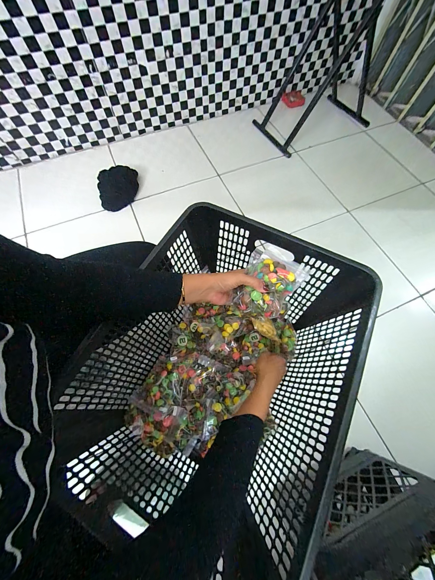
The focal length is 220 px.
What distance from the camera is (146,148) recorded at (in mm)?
1063

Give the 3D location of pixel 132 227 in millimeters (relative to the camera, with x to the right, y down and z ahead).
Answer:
(-360, -264, 926)

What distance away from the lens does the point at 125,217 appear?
0.90 m

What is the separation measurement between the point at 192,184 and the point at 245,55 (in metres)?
0.60

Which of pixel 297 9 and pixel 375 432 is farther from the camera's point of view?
pixel 297 9

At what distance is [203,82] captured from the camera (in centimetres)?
95.4

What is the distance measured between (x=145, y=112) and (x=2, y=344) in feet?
3.74

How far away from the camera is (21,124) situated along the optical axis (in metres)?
0.83

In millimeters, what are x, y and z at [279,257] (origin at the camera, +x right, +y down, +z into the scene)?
(138, -72, 489)

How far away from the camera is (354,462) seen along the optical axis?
481 mm

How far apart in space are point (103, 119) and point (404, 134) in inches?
53.63

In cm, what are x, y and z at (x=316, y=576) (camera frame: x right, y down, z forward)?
(13.1, 38.1, 29.1)

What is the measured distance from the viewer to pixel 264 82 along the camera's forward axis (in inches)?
40.69

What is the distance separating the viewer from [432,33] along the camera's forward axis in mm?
899

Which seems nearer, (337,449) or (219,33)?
(337,449)

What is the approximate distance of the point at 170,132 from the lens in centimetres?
106.3

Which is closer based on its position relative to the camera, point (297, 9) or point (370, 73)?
point (297, 9)

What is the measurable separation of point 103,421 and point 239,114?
1.40 meters

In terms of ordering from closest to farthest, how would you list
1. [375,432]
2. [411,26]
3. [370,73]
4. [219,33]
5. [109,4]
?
[375,432], [109,4], [219,33], [411,26], [370,73]

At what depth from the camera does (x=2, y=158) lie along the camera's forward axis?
893 mm

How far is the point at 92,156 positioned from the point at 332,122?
45.58 inches

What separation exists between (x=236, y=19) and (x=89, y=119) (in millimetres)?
683

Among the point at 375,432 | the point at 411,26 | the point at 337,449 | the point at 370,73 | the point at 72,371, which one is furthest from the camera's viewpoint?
the point at 370,73
